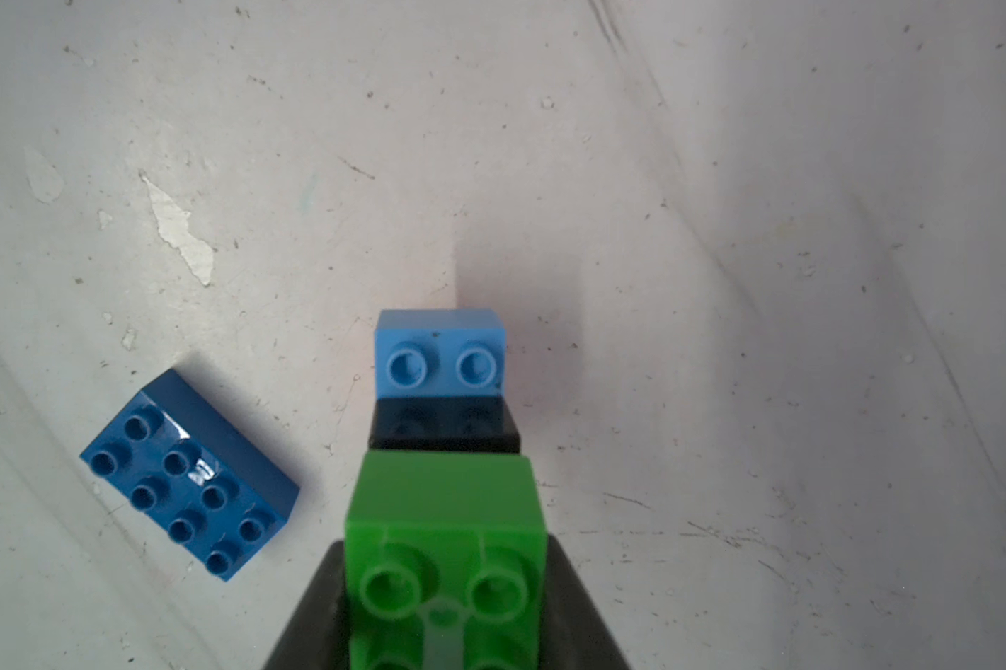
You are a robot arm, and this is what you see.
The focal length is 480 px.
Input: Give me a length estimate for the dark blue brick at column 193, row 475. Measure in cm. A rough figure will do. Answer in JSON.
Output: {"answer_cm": 6}
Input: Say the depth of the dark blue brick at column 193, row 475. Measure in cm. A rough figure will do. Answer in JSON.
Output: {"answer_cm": 16}
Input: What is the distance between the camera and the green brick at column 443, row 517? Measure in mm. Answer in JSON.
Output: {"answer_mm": 72}
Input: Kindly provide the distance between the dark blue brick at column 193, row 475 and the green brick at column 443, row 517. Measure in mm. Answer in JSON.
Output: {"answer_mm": 123}
